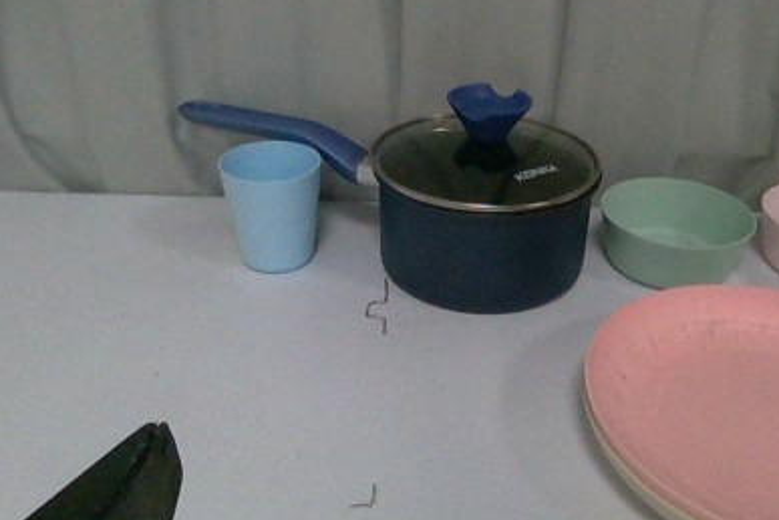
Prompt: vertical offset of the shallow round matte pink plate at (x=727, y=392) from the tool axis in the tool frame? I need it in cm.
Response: down by 25.0cm

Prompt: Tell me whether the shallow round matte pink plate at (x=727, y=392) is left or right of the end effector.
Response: right

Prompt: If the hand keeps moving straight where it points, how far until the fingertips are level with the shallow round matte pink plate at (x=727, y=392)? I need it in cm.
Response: around 31.3cm

